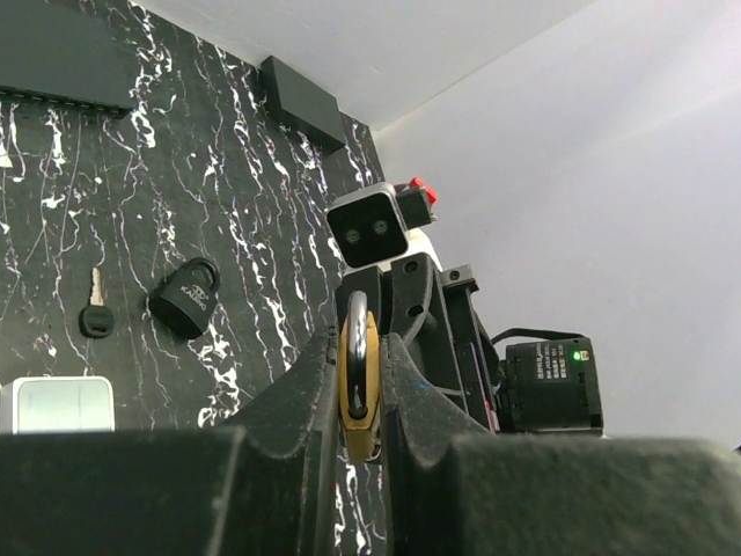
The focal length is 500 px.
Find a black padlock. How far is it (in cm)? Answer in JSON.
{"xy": [183, 298], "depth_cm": 47.3}
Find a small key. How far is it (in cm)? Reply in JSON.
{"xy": [95, 315], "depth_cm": 42.0}
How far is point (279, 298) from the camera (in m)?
0.624
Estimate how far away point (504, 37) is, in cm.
86.8
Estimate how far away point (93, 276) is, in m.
0.435
